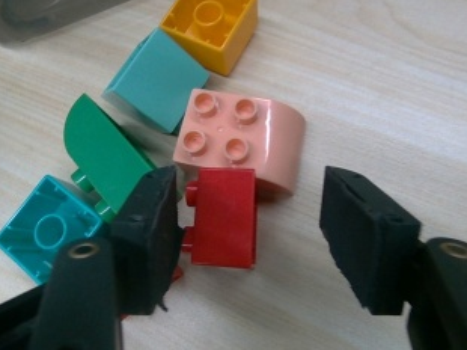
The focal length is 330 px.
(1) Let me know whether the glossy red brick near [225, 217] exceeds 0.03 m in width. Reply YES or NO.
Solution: NO
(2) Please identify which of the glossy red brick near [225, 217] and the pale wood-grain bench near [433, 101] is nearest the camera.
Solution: glossy red brick
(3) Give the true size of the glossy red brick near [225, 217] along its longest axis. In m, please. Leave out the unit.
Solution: 0.027
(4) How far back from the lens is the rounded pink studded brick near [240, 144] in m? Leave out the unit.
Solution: 0.121
